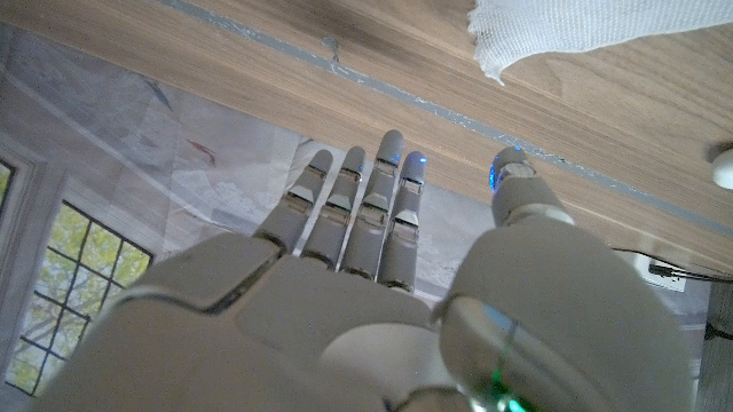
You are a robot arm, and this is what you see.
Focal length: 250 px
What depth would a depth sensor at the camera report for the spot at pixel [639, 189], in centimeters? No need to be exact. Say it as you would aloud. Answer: twenty-eight centimetres
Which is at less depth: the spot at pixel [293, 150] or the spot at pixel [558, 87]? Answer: the spot at pixel [558, 87]
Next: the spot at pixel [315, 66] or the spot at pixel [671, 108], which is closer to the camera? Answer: the spot at pixel [671, 108]
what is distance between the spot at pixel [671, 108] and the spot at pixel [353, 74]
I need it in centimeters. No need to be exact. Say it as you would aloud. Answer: twenty-three centimetres
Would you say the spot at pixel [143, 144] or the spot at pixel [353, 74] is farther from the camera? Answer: the spot at pixel [143, 144]
